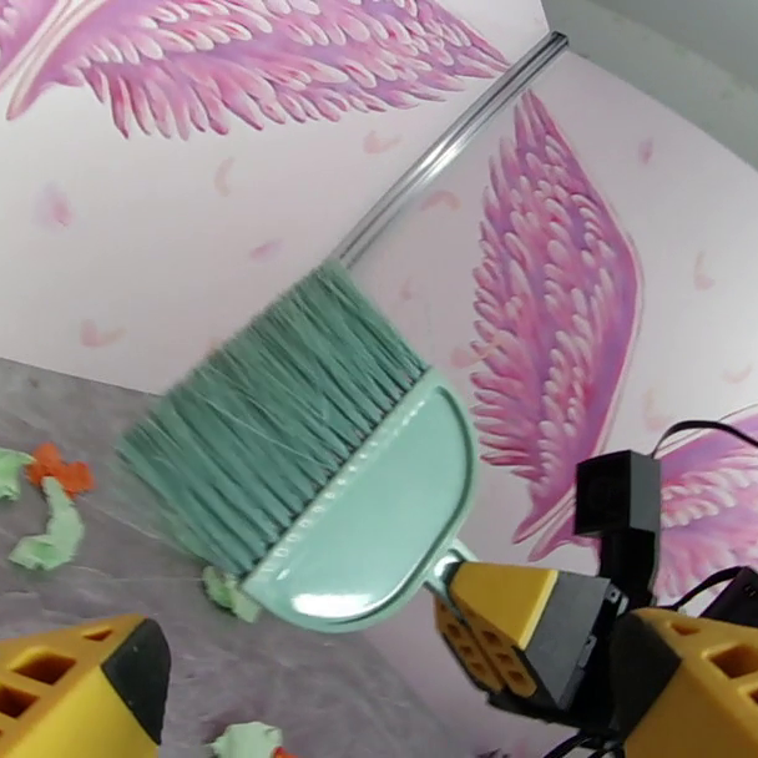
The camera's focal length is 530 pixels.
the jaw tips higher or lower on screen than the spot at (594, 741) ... higher
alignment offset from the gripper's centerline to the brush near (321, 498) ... left by 2.7 cm; down by 2.9 cm
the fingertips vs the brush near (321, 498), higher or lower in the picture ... lower
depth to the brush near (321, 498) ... 17.7 cm
